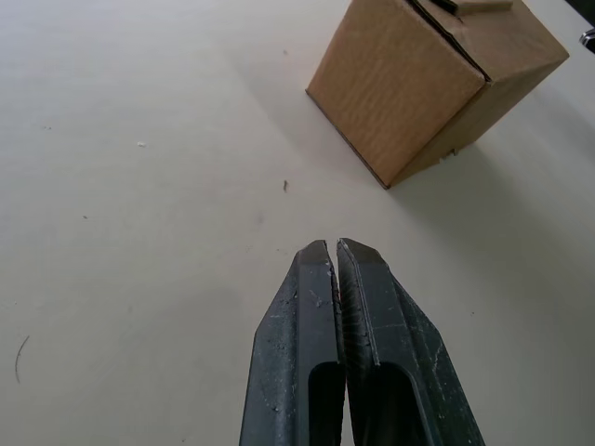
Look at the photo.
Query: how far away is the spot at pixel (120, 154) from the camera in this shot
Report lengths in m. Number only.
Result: 0.126
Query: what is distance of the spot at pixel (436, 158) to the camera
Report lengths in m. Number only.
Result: 0.186
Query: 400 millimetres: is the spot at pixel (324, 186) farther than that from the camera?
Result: no
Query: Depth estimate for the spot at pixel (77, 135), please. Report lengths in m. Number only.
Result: 0.124
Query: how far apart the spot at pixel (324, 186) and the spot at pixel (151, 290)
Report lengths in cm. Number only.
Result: 8.3
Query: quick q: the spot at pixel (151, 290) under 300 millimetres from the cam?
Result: yes
